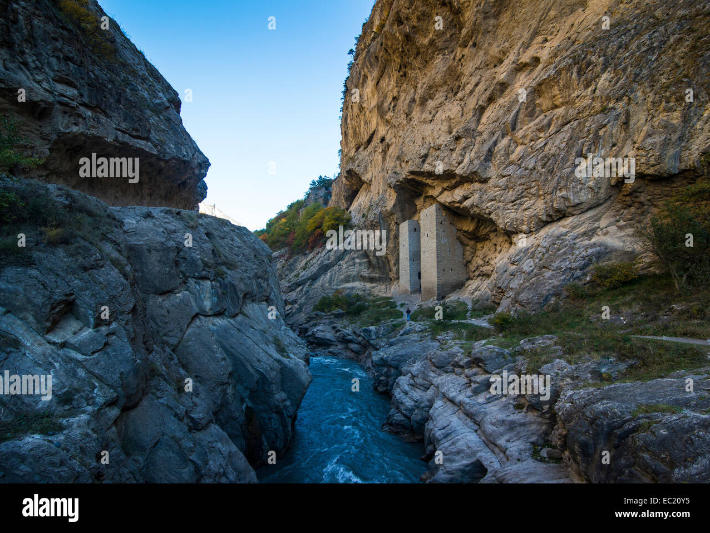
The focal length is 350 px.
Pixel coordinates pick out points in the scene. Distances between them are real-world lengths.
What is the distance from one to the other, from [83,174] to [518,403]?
51.4ft

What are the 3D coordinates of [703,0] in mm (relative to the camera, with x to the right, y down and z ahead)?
(14306, -10914, 14371)

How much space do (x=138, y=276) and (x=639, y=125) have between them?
20374 millimetres

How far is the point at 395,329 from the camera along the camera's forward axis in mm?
26631

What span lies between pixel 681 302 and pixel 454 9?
80.0ft

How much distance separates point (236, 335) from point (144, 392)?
14.7ft

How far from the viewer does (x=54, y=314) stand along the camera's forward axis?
6269 millimetres

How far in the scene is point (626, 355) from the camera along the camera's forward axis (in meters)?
9.88

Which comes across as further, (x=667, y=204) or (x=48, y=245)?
(x=667, y=204)

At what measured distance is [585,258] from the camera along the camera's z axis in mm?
16151

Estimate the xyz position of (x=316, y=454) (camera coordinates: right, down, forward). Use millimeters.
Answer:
(-1474, 7271, 13639)

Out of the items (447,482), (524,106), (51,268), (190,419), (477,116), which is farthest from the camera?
(477,116)

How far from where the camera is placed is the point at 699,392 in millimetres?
7047

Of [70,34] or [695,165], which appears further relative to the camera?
[695,165]

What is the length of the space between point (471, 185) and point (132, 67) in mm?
20312

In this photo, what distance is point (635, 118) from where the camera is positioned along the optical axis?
15457mm

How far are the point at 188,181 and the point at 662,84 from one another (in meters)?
21.0

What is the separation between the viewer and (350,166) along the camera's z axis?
4538cm

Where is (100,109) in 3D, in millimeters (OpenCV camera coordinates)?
(-8229, -5076, 11395)

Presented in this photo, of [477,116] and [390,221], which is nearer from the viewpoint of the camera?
[477,116]

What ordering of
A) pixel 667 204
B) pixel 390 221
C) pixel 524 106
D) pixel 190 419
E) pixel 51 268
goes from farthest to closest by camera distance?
1. pixel 390 221
2. pixel 524 106
3. pixel 667 204
4. pixel 190 419
5. pixel 51 268

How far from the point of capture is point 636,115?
50.6 feet
